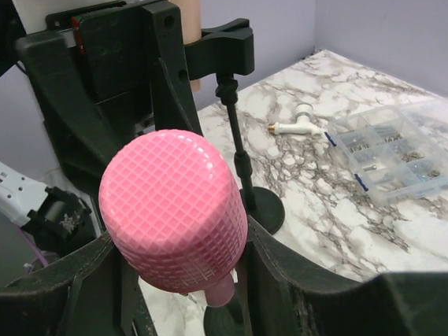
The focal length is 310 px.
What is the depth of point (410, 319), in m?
0.031
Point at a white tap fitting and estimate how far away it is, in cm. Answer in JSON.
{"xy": [303, 127], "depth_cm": 64.6}
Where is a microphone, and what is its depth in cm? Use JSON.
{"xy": [173, 215], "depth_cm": 7.8}
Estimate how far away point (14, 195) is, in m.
0.454
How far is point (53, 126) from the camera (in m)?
0.176
